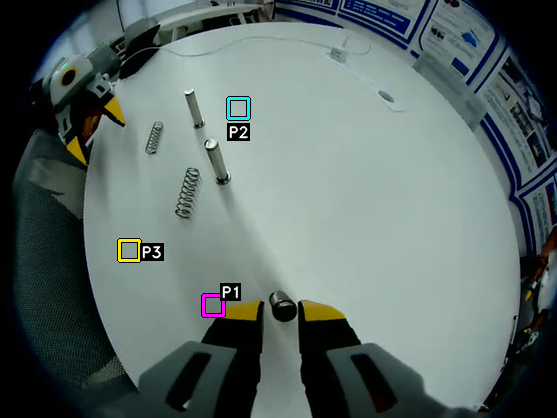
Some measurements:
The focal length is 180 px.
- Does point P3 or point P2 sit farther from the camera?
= point P2
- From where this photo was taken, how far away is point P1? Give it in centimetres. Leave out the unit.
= 14.4
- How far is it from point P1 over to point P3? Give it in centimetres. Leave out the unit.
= 11.4
